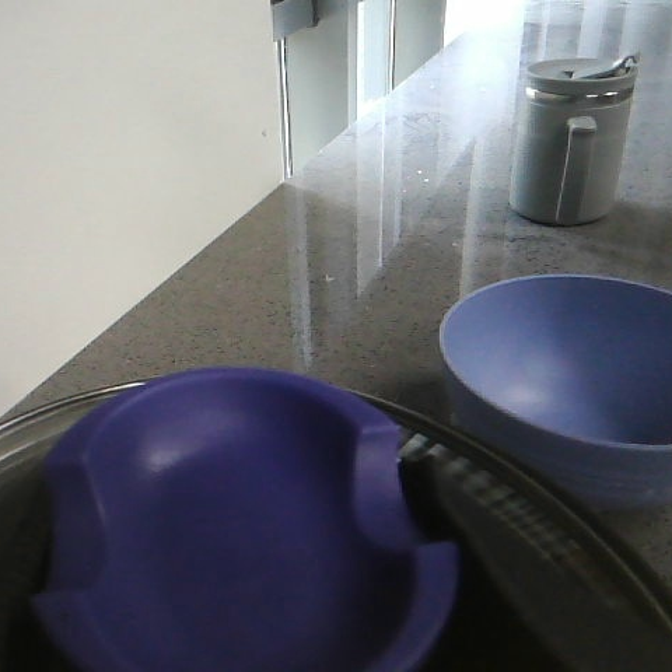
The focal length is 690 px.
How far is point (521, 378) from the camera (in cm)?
41.9
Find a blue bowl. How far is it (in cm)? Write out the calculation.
Pixel: (234, 531)
Edge pixels: (53, 520), (410, 520)
Size in the image = 410 - 53 = 357 px
Physical size ≈ 5.3 cm
Depth = focal length × physical size / size in the image = 690 × 5.3 / 357 = 10.2 cm
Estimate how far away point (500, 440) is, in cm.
36.0
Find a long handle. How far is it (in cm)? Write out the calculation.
Pixel: (583, 126)
Edge pixels: (569, 223), (583, 116)
Size in the image = √((583 - 569)² + (223 - 116)²) = 108 px
Physical size ≈ 9.2 cm
Depth = focal length × physical size / size in the image = 690 × 9.2 / 108 = 58.8 cm
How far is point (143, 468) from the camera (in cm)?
11.2
